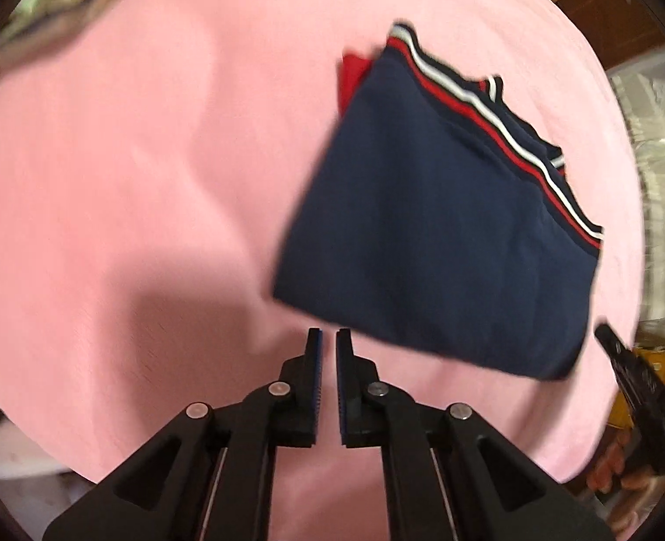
- the point at (x=385, y=154) z distance from camera: 5.5 inches
- the point at (x=166, y=438) z-depth: 2.2 inches
- depth of the point at (x=369, y=373): 3.6 inches
- depth at the point at (x=371, y=376): 3.6 inches
- the point at (x=407, y=153) distance from lens: 5.5 inches
